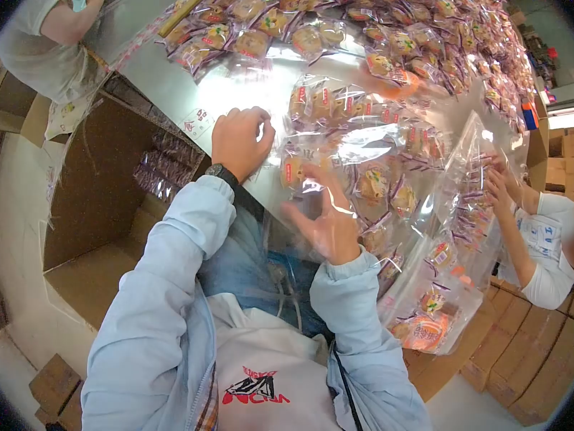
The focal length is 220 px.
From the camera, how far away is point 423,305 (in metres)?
0.418

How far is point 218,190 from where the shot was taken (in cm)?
28.8

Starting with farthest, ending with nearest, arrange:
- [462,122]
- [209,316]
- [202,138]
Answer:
[462,122] > [202,138] > [209,316]

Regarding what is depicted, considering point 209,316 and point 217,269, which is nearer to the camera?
point 209,316

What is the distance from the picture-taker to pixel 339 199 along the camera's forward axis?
379 mm

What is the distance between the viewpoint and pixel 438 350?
0.465 metres

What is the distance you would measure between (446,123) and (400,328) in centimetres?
52.6

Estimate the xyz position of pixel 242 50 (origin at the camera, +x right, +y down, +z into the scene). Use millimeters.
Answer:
(-77, -284, 297)

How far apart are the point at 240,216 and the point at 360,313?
1.075ft

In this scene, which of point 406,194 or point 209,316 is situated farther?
point 406,194

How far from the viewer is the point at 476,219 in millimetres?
400

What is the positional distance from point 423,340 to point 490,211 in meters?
0.472

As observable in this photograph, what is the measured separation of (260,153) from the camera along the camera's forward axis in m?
0.334

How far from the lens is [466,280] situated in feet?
1.430

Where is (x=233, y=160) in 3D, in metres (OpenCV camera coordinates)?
(-0.081, -0.083, 0.321)

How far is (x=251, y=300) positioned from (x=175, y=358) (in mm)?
270

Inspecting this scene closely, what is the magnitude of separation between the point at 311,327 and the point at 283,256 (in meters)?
0.183

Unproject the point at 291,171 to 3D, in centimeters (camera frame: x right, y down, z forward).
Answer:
(0.7, -6.5, 32.5)

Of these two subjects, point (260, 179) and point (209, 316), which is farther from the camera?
point (260, 179)

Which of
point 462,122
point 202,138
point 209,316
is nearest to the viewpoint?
point 209,316

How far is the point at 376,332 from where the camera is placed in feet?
1.034

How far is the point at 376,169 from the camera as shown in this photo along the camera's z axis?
402 mm

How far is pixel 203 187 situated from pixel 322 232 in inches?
6.91
